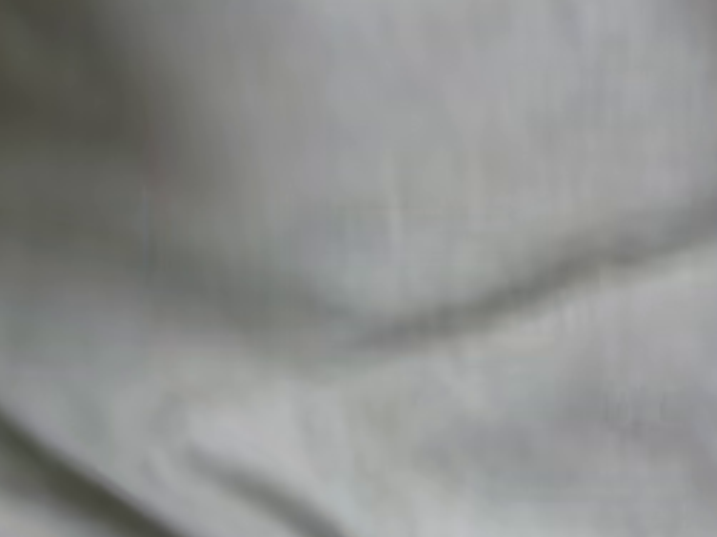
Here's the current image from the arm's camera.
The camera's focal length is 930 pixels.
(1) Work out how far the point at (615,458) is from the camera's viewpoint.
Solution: about 23.1 centimetres
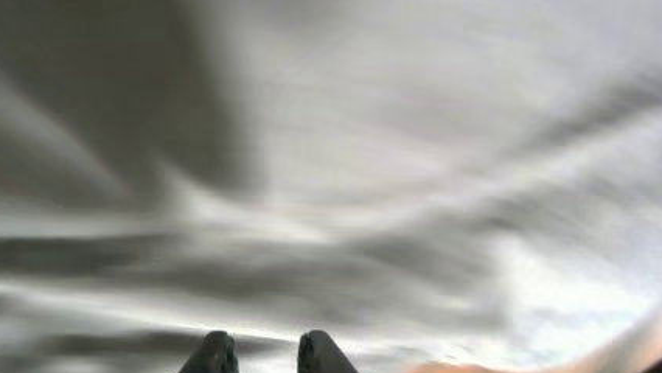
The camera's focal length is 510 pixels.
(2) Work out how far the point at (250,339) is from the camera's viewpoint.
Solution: about 16.9 centimetres
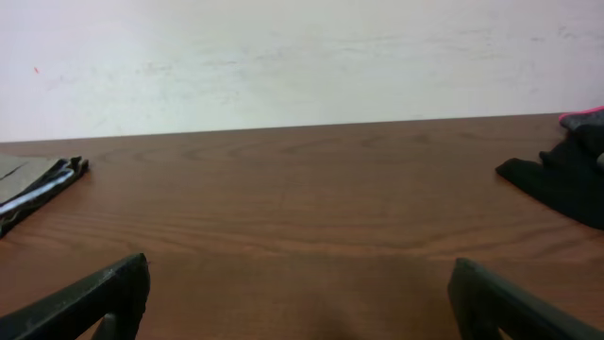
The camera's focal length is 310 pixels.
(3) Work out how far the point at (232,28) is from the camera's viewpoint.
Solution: about 55.1 centimetres
